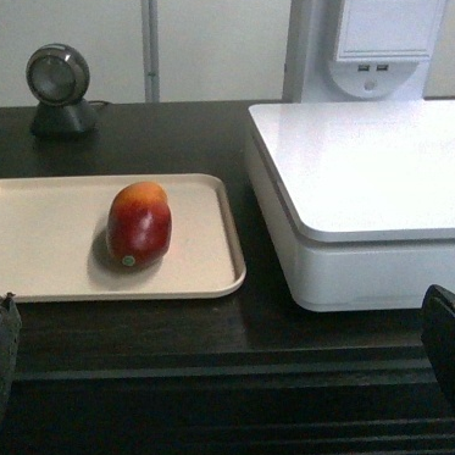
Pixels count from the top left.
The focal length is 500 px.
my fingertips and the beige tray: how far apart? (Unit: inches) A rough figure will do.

It's 18 inches.

